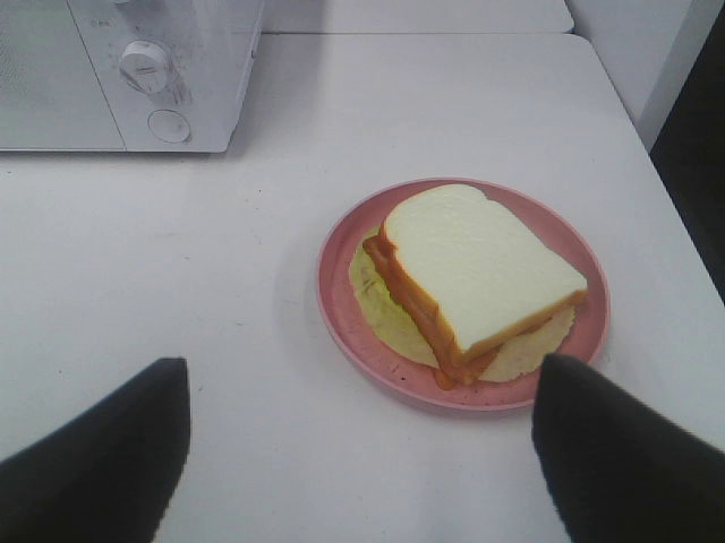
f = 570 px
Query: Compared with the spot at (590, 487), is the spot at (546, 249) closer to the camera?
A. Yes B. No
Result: B.
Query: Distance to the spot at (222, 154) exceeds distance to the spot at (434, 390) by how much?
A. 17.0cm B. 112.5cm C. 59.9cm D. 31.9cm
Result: A.
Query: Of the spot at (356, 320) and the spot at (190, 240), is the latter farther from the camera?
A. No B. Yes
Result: B.
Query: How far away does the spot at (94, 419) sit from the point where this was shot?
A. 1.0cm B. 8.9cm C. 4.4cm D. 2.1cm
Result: B.
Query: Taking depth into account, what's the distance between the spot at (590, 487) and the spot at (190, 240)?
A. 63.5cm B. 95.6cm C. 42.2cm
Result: C.
